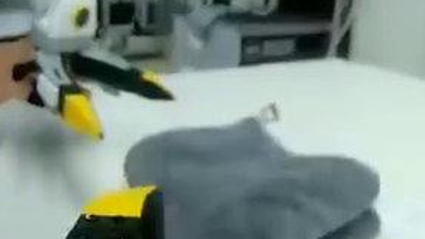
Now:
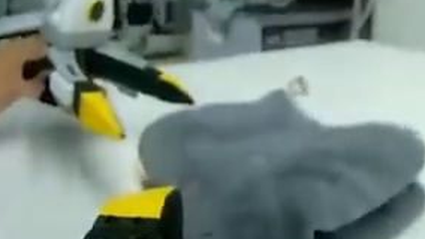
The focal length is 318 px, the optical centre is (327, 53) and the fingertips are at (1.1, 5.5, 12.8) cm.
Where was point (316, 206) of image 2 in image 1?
[279, 228]
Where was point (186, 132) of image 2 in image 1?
[169, 154]
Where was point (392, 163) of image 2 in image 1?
[348, 192]
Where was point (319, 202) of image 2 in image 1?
[282, 225]
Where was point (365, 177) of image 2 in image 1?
[323, 204]
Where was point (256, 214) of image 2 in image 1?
[229, 230]
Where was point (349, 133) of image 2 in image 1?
[312, 162]
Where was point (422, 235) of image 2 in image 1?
out of view
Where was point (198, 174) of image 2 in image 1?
[180, 194]
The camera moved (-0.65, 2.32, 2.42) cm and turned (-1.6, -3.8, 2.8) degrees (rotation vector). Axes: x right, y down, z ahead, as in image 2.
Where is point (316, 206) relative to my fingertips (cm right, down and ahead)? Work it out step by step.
Match in image 1: (279, 228)
Lens distortion: too large to triangulate
Estimated depth ≈ 14.9 cm
Right of the camera ≈ -0.6 cm
Down from the camera ≈ 7.8 cm
Offset = (right, down, depth) − fingertips = (-0.6, 7.8, 14.9) − (1.1, 5.5, 12.8) = (-1.7, 2.3, 2.1) cm
Between the fingers? no
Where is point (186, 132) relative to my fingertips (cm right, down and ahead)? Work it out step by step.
Match in image 1: (169, 154)
Lens distortion: too large to triangulate
Estimated depth ≈ 22.4 cm
Right of the camera ≈ -10.9 cm
Down from the camera ≈ 6.1 cm
Offset = (right, down, depth) − fingertips = (-10.9, 6.1, 22.4) − (1.1, 5.5, 12.8) = (-12.0, 0.6, 9.6) cm
Between the fingers? no
